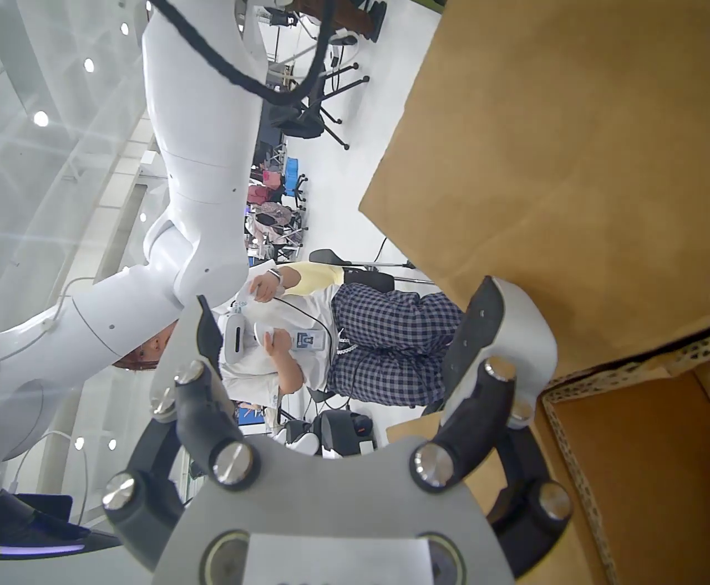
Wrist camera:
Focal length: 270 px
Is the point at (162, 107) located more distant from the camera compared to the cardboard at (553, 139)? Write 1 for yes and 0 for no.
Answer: 1
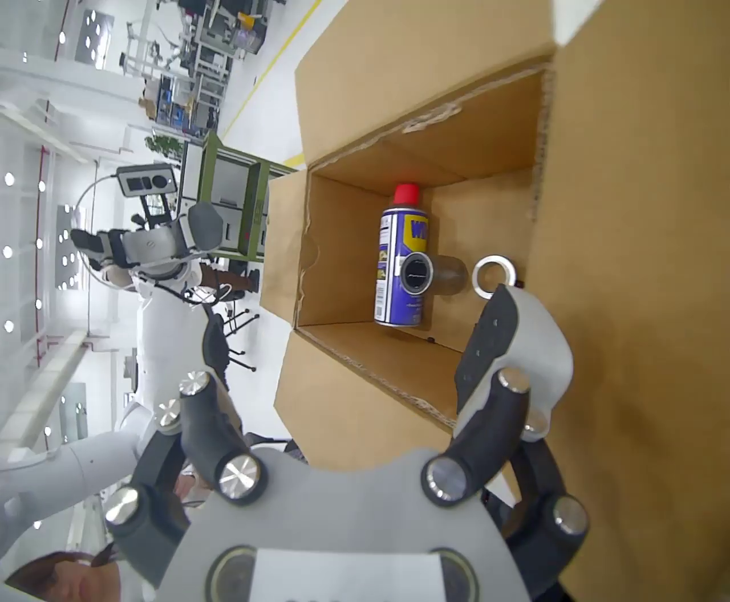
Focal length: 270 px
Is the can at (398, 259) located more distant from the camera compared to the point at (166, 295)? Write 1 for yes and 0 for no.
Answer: 0
